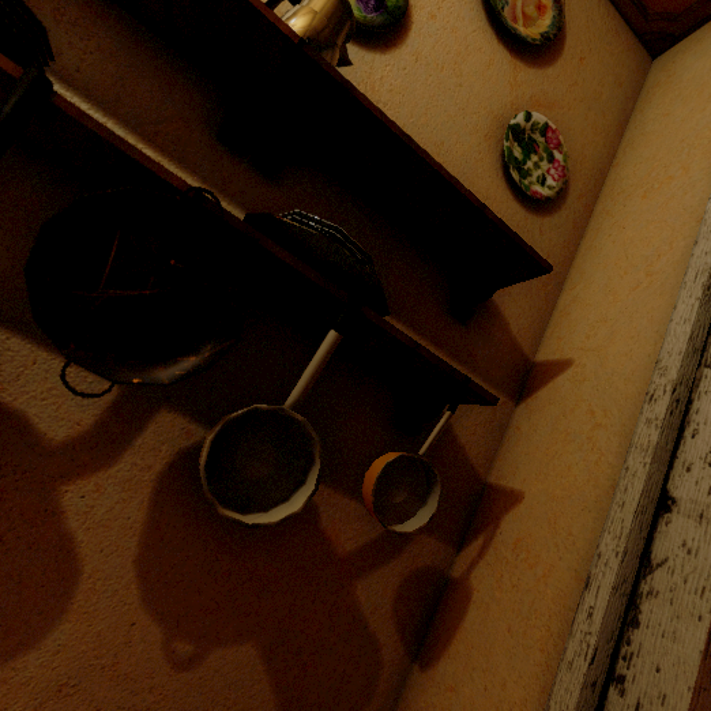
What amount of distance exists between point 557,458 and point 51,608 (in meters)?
1.23

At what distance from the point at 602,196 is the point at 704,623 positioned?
1449 millimetres

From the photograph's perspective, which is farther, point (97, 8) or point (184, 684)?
point (97, 8)

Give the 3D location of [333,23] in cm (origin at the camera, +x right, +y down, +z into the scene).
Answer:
(-5, -75, 105)

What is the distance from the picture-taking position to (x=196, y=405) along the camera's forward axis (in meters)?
1.03

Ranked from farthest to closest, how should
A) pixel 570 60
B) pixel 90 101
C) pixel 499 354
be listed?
1. pixel 570 60
2. pixel 499 354
3. pixel 90 101

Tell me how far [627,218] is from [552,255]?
9.9 inches

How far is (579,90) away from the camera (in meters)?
1.67

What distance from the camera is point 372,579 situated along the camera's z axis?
3.82 feet

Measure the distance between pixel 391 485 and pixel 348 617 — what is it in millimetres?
432

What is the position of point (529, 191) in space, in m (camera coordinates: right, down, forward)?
(0.59, -0.54, 1.48)

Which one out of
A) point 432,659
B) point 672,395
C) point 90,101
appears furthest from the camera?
point 432,659

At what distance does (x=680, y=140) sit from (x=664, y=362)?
0.92 metres

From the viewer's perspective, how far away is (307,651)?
3.53 feet

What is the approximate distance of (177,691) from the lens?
96 centimetres

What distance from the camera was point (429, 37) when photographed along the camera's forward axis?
140 centimetres

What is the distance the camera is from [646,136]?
5.31 feet

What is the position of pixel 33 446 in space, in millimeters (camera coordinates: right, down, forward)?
(-655, 189, 904)

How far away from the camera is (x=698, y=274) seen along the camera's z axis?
1.06 metres

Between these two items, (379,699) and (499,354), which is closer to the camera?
(379,699)

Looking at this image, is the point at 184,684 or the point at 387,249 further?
the point at 387,249

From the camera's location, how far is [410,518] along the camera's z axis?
1.01 metres

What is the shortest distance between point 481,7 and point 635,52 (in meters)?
0.80
